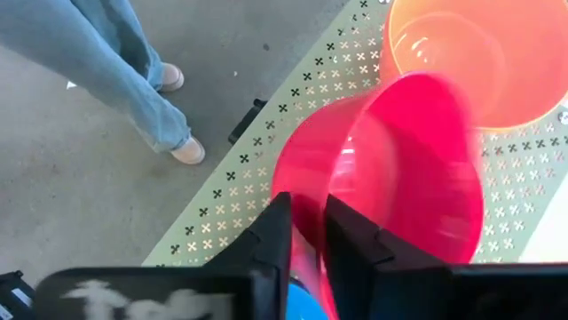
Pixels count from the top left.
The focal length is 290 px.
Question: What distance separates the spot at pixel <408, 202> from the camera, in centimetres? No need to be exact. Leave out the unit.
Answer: 16

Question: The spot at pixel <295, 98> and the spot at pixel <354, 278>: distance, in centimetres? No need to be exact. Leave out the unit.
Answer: 17

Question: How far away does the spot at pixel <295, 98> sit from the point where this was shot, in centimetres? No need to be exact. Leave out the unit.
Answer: 22

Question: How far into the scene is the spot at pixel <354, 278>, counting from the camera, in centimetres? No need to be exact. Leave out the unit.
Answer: 7

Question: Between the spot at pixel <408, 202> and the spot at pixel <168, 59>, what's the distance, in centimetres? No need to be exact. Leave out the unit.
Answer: 128

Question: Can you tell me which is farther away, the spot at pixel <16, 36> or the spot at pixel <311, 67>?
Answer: spot at pixel <16, 36>

